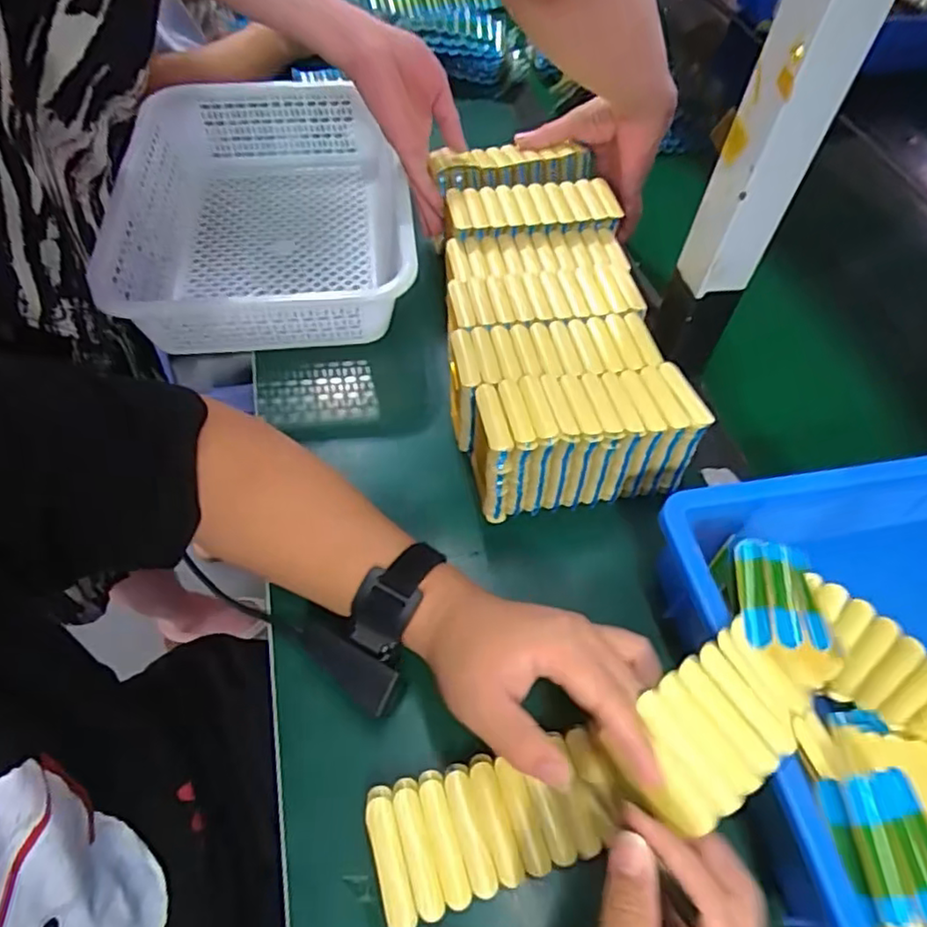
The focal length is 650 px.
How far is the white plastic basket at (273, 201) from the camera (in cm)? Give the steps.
Edges: (88, 265), (417, 265)
Real size ≈ 32.5 cm
Size in pixels = 417 - 88 = 329 px
Distance from the camera = focal length · real size / size in pixels = 650 · 32.5 / 329 = 64.2 cm
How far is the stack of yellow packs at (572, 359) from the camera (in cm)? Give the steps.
Edges: (570, 146), (570, 508)
Real size ≈ 32.2 cm
Size in pixels = 508 - 146 = 362 px
Distance from the camera = focal length · real size / size in pixels = 650 · 32.2 / 362 = 57.8 cm
